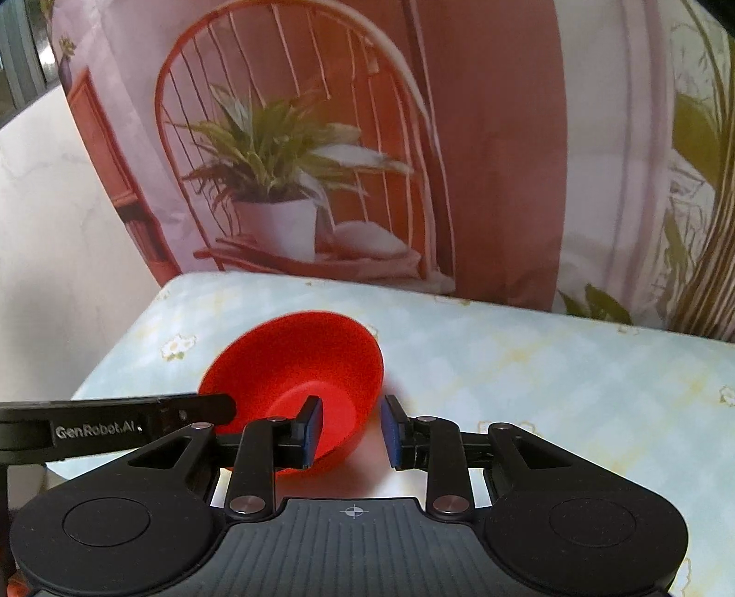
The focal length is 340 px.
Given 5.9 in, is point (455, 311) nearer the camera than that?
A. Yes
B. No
B. No

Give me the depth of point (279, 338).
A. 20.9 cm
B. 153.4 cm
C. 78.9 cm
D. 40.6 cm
A. 20.9 cm

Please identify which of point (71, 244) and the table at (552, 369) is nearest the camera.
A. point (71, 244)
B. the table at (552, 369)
B. the table at (552, 369)

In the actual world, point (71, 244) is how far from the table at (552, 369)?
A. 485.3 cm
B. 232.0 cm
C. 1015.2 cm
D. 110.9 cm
D. 110.9 cm

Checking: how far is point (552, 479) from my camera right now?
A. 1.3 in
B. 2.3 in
B. 2.3 in

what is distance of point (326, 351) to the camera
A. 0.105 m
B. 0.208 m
B. 0.208 m

